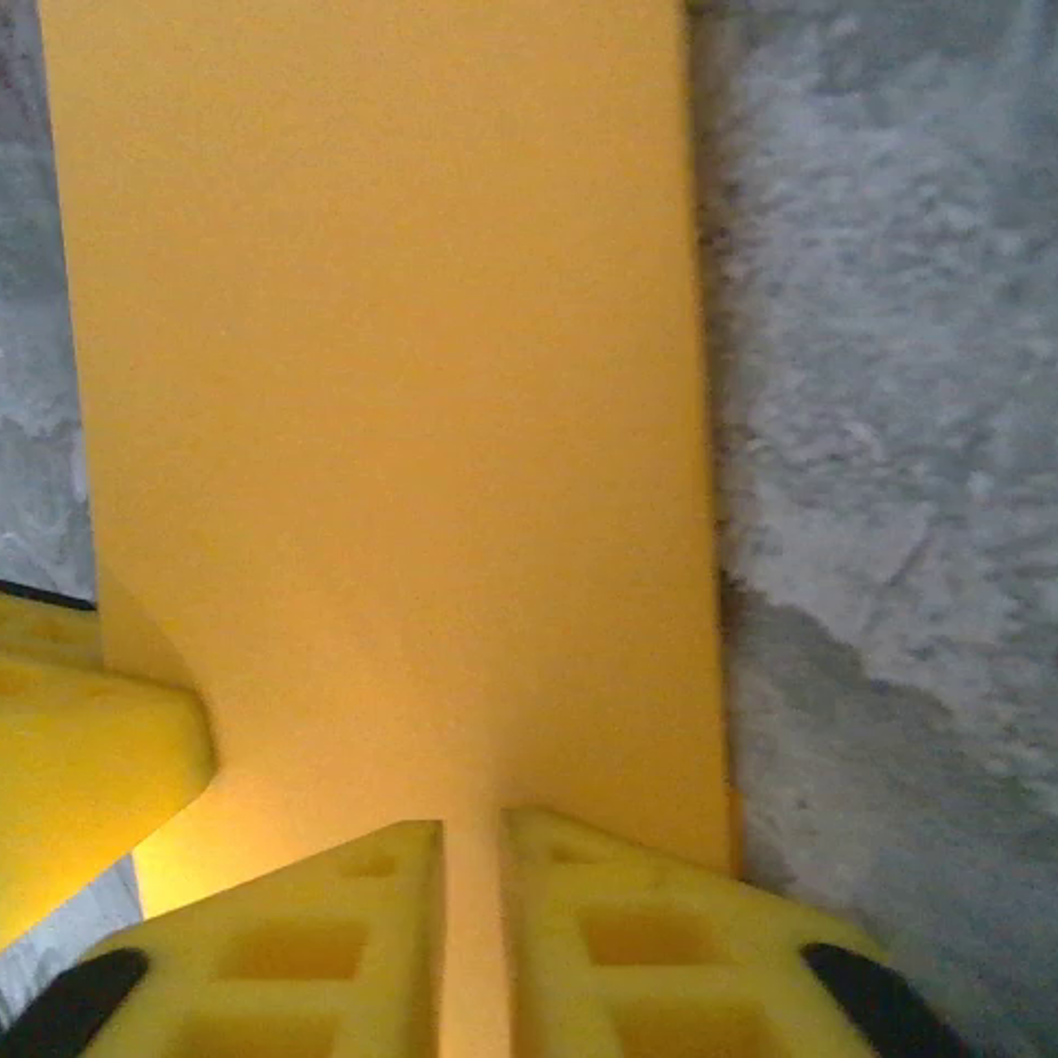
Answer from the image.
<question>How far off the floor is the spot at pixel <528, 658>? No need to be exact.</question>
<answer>0.00 meters</answer>
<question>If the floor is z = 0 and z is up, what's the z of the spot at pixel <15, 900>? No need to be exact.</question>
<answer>0.04 meters</answer>
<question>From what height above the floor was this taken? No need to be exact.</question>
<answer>0.06 meters</answer>
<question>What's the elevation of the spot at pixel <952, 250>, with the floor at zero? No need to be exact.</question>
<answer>0.00 meters</answer>
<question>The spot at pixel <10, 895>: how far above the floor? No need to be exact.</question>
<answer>0.04 meters</answer>
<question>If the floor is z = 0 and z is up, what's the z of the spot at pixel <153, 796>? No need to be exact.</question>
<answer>0.02 meters</answer>
